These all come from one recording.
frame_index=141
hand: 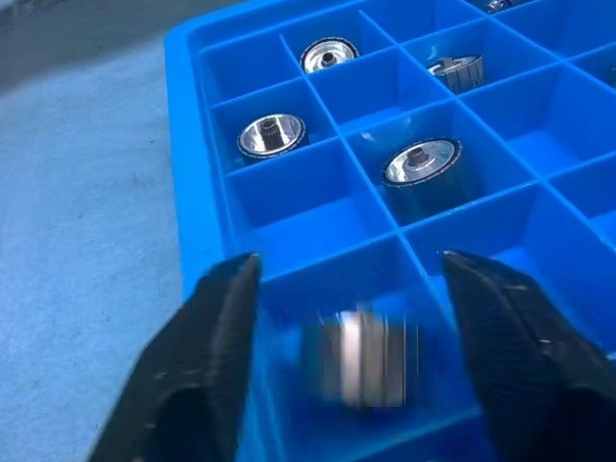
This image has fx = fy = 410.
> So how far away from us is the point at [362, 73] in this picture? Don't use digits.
Eight inches
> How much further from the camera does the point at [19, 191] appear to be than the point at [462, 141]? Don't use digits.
Four inches
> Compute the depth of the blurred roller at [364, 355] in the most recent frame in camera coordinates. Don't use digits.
Five inches
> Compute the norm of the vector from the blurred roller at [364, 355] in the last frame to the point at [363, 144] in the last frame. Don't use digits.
Four inches
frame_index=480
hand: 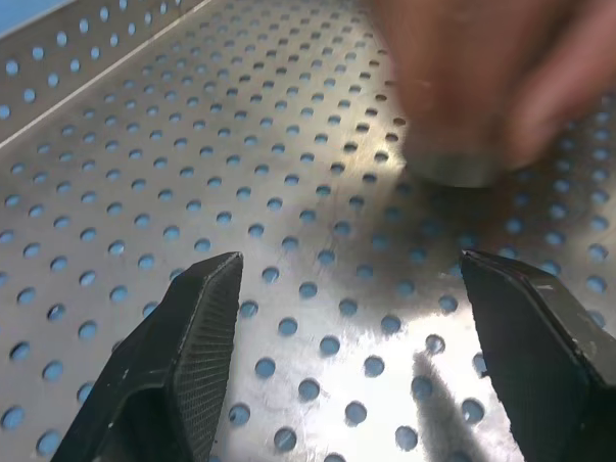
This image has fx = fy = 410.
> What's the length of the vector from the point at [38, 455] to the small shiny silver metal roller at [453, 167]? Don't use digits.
Seven inches
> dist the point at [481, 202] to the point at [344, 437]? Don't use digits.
Four inches
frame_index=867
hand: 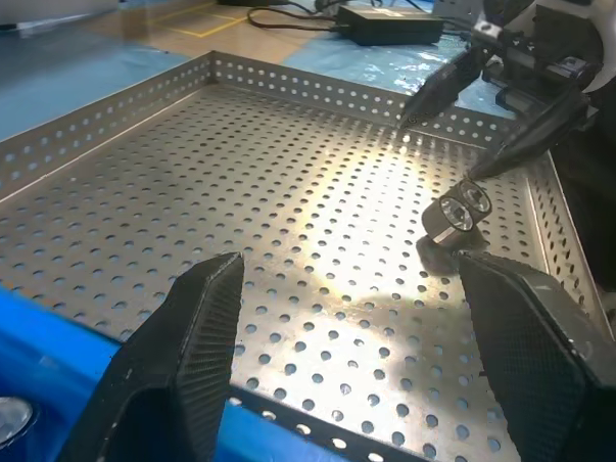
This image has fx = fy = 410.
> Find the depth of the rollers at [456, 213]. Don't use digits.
Twelve inches
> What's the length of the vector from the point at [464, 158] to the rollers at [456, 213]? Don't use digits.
Six inches
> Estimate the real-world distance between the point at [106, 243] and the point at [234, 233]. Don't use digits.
Four inches
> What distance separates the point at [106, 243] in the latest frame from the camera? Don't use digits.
Eleven inches
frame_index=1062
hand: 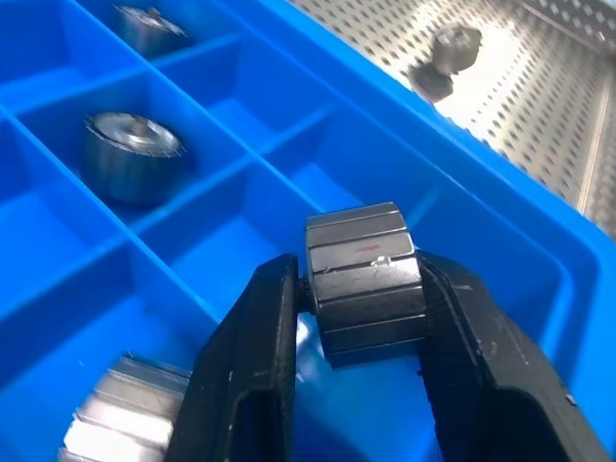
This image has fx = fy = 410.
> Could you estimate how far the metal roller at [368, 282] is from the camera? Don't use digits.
Three inches
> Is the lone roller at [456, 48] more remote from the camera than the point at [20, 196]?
Yes
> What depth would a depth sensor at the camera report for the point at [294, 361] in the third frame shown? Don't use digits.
Nine inches
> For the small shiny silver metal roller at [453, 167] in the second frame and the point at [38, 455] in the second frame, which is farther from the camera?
The small shiny silver metal roller at [453, 167] in the second frame
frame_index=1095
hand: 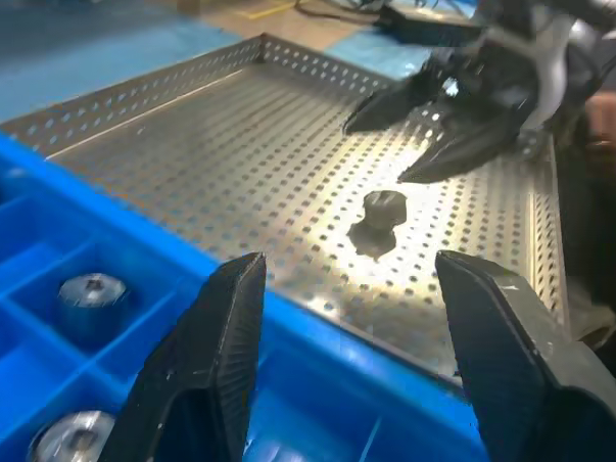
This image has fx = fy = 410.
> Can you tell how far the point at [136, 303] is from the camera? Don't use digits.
Nine inches
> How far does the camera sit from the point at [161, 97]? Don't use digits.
Eighteen inches
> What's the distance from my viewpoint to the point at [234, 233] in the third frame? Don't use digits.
Twelve inches
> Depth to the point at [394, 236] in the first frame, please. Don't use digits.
Five inches
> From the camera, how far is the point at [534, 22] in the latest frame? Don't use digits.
Eight inches
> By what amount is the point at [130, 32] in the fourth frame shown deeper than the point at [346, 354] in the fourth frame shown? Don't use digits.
Four inches
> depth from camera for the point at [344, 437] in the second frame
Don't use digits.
Five inches
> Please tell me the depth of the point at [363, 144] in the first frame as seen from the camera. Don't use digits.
Seven inches
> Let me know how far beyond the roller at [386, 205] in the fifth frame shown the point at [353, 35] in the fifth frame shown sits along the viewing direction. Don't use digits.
Seventeen inches
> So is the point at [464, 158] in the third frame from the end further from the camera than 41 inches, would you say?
No
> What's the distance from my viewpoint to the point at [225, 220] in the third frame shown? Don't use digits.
Twelve inches
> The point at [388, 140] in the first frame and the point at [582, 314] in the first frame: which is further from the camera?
The point at [388, 140] in the first frame
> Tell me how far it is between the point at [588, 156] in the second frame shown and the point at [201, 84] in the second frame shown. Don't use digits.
Eight inches
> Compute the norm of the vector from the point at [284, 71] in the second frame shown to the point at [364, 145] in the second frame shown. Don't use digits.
Three inches
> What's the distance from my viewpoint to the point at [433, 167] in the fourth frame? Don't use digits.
Six inches
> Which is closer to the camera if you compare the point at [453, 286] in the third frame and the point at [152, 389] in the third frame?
The point at [152, 389] in the third frame
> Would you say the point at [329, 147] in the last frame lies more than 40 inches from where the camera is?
No
